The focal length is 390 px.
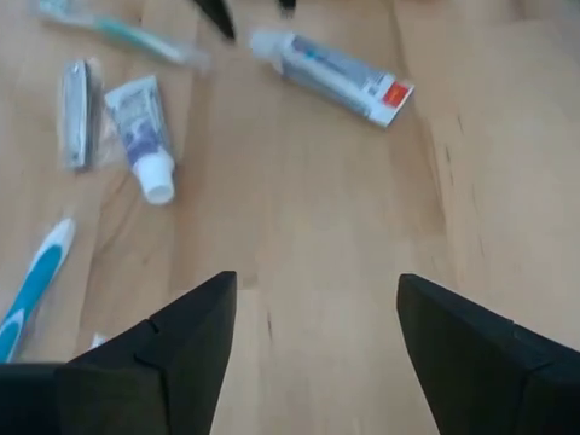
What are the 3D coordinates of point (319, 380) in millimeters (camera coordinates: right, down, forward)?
(13, 70, 169)

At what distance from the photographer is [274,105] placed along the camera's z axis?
240mm

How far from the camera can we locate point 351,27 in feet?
0.85

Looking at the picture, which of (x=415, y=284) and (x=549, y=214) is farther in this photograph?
(x=549, y=214)

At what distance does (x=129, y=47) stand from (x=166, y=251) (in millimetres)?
169

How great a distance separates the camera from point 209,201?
8.52 inches

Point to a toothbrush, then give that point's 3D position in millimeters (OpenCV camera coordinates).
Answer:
[27, 290], at (-134, 37, 197)

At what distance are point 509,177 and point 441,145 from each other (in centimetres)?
3.7

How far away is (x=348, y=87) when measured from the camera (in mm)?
223

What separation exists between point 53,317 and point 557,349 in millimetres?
215

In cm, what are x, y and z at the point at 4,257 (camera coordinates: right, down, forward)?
(-16.1, 2.3, 21.9)

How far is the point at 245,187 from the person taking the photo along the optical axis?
0.22 meters

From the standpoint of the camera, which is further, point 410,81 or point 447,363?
point 410,81

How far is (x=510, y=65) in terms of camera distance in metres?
0.23

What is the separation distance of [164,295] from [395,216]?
12.2 centimetres

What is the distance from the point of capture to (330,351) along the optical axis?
17.3 centimetres

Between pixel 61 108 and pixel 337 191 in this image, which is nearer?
pixel 337 191

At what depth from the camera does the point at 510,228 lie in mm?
186
